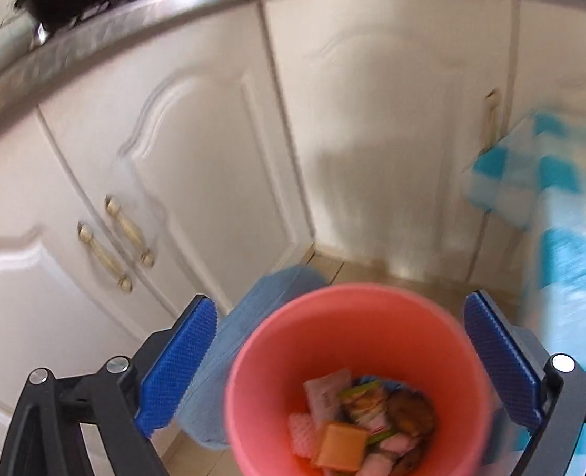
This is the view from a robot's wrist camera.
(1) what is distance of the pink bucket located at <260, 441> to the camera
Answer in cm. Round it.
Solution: 27
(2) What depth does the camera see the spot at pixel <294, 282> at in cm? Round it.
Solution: 37
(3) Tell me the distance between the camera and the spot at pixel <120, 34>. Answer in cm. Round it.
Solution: 29
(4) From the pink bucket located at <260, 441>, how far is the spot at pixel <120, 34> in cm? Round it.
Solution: 46
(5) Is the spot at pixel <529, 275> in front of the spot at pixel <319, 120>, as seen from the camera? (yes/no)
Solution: yes
